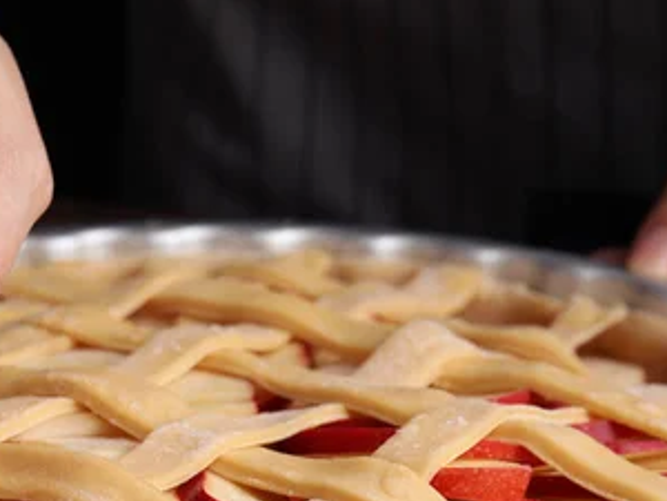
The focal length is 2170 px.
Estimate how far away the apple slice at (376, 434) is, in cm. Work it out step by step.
Endpoints: (275, 445), (530, 455)
Actual size ≈ 5.9 cm
Size in pixels = √((530 - 275)² + (455 - 445)²) = 255 px
Depth = focal length · actual size / size in pixels = 2170 · 5.9 / 255 = 50.2 cm
